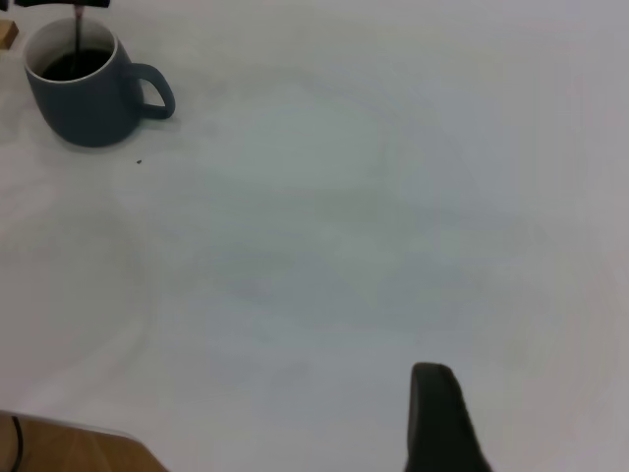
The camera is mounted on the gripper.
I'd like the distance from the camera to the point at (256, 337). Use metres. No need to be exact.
Roughly 0.49 m.
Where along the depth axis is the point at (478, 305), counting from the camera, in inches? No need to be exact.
That's 20 in.
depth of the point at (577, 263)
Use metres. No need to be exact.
0.54 m.
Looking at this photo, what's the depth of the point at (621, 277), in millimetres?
It's roughly 530 mm from the lens.
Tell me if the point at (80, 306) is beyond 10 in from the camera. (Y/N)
Y.
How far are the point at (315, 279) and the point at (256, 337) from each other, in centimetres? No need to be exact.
Approximately 7 cm.
